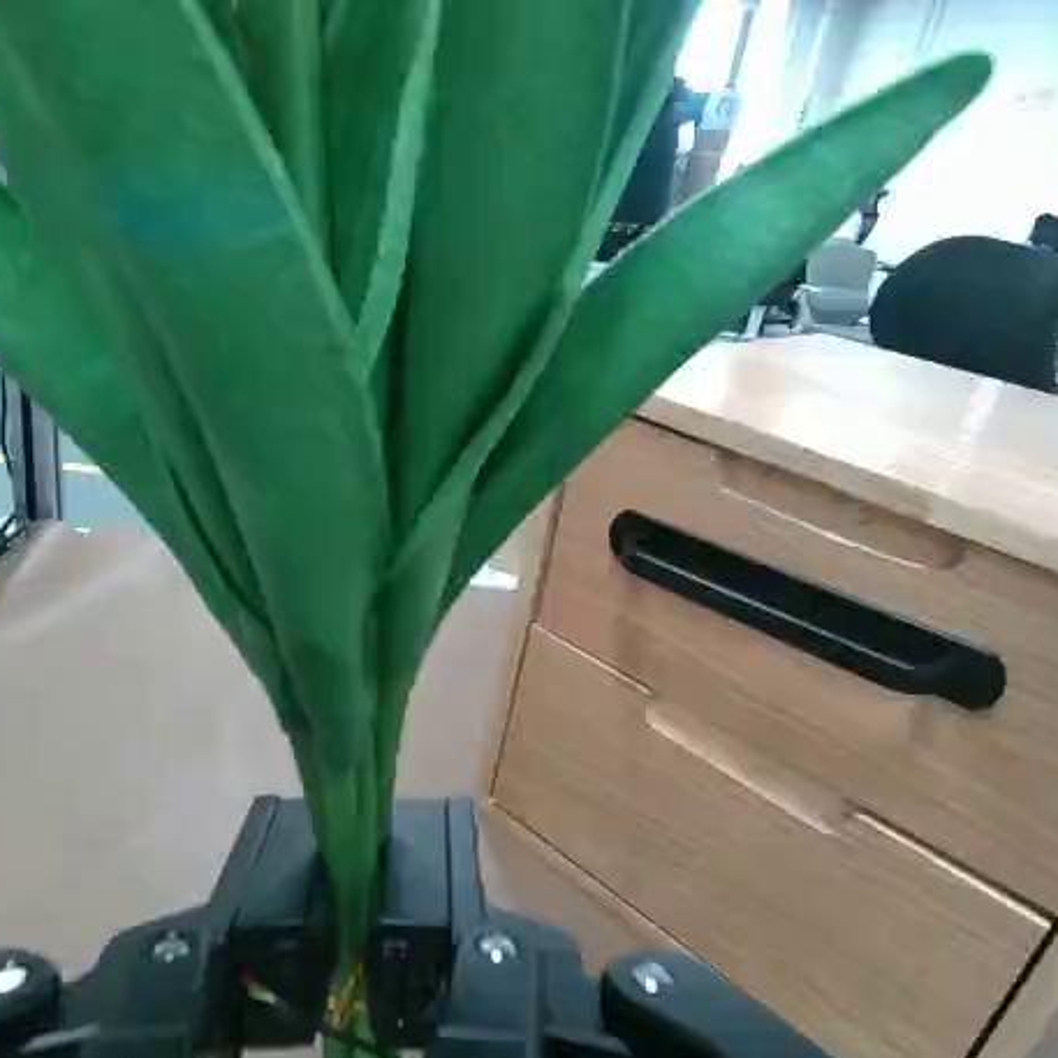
Input: Longest side of the black handle @ [906, 658] — how long?
Output: ~200 millimeters.
Input: Who is nearer to the camera, the black handle @ [906, 658] or the wooden drawer box @ [864, 938]?
Output: The black handle.
